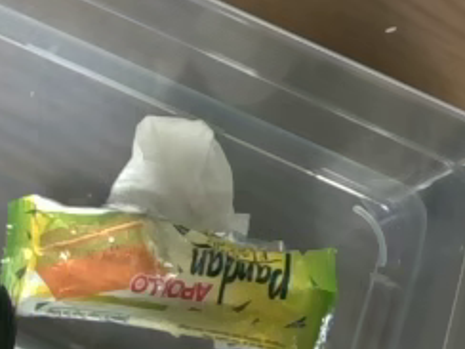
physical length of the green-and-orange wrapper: 13.1 cm
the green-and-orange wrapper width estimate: 3.9 cm
